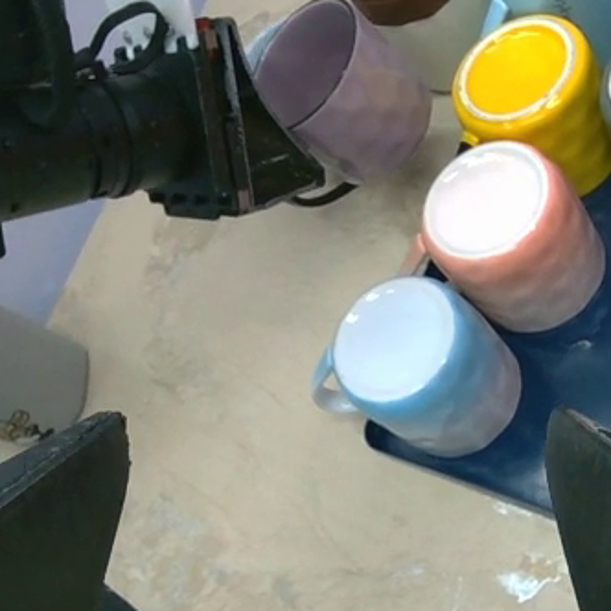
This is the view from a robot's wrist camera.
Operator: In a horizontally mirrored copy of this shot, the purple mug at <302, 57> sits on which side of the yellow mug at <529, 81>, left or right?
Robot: right
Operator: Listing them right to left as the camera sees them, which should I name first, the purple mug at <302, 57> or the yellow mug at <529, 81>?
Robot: the yellow mug
